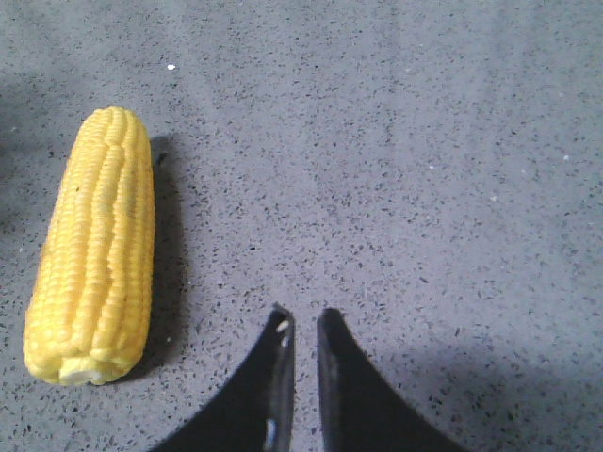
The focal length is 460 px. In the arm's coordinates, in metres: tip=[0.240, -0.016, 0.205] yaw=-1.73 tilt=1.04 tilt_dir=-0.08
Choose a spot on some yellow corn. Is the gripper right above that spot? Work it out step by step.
Yellow corn: pixel (89, 313)
Where the gripper would land: (339, 434)
Offset right in the image ≈ -0.092 m
Offset up in the image ≈ 0.039 m
Image right, in the arm's axes = (cos(yaw), sin(yaw)) = (cos(-1.73), sin(-1.73)) = (-0.159, -0.987)
Image up, in the arm's axes = (-sin(yaw), cos(yaw)) = (0.987, -0.159)
Move = offset right × image right + offset up × image up = -0.092 × (-0.159, -0.987) + 0.039 × (0.987, -0.159) = (0.053, 0.085) m
Target = tip + move = (0.240, -0.016) + (0.053, 0.085) = (0.293, 0.069) m
Length of the move = √(0.053² + 0.085²) = 0.100 m
Lined up (within 0.02 m)? 0.100 ≥ 0.02, so no
